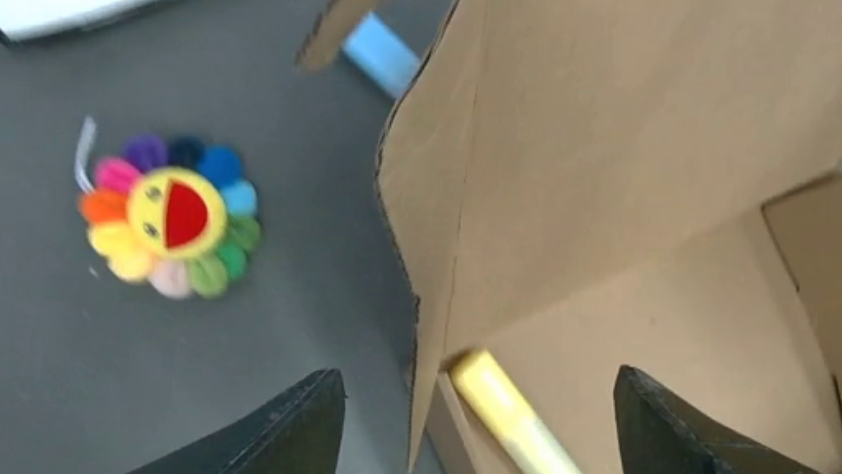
Q1. Turned upside down, would this picture show the rainbow flower toy on the gripper's left?
A1. No.

Q2. Would the rainbow flower toy be left of centre in a horizontally flipped copy of this image?
A2. No.

